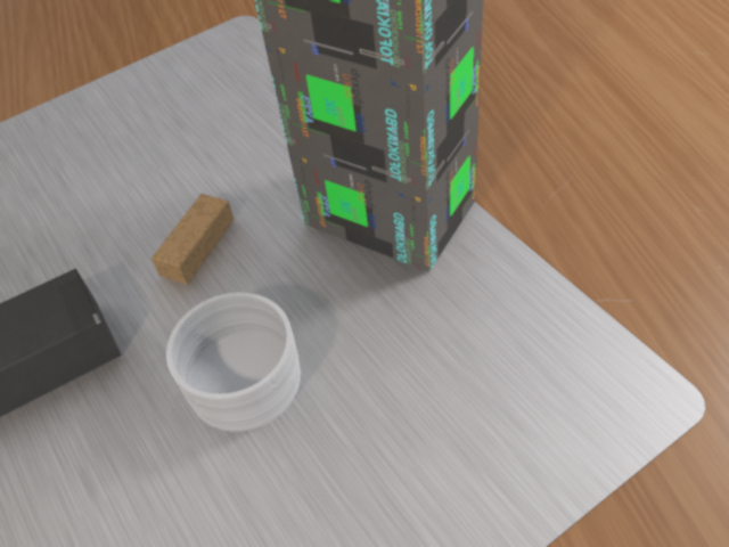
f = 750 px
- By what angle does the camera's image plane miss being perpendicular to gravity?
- 39 deg
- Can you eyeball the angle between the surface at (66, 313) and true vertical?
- 90 deg
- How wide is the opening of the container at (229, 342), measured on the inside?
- 5.5 cm
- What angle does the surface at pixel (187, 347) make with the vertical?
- 2 deg
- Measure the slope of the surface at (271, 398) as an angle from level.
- 88 deg
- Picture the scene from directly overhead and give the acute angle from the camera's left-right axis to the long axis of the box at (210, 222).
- 66 deg
